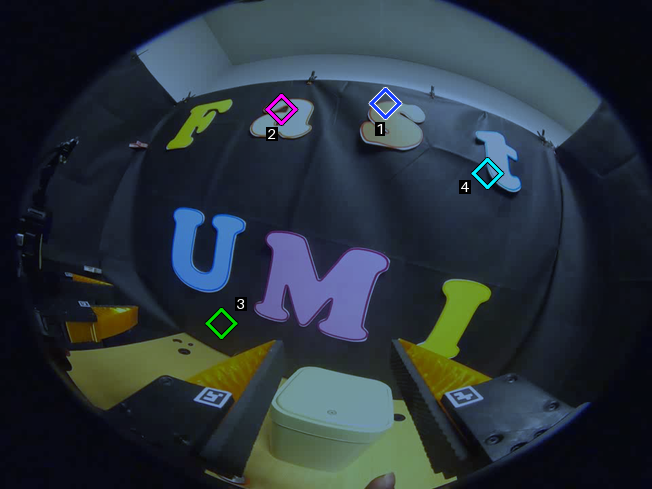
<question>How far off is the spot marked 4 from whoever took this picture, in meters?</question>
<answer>The photo places the spot marked 4 at a depth of 0.496m.</answer>
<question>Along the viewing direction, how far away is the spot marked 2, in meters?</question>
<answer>From where the picture was taken, the spot marked 2 is about 0.628m away.</answer>
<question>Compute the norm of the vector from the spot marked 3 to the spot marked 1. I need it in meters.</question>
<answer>The Euclidean distance from the spot marked 3 to the spot marked 1 measures 1.032m.</answer>
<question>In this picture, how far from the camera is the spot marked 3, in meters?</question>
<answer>The spot marked 3 sits 0.669m from the camera.</answer>
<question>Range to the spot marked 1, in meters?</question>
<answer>In this image, the depth of the spot marked 1 is roughly 0.571m.</answer>
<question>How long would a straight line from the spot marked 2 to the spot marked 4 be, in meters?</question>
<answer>Going straight from the spot marked 2 to the spot marked 4 covers 0.729m.</answer>
